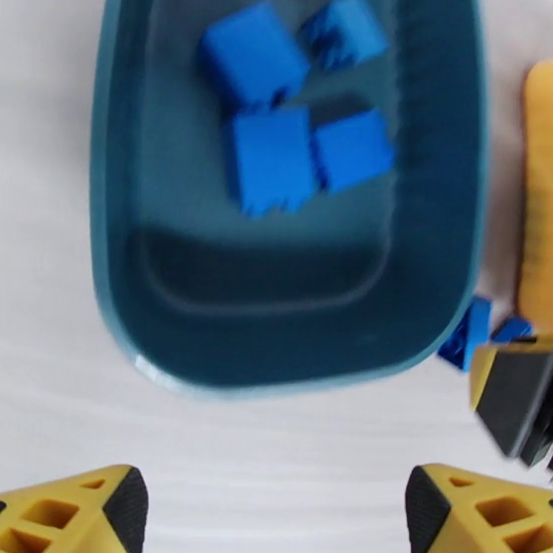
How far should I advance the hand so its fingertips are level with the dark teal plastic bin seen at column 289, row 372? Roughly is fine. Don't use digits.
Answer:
eight centimetres
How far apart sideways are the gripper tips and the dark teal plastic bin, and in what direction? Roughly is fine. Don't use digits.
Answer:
right: one centimetre
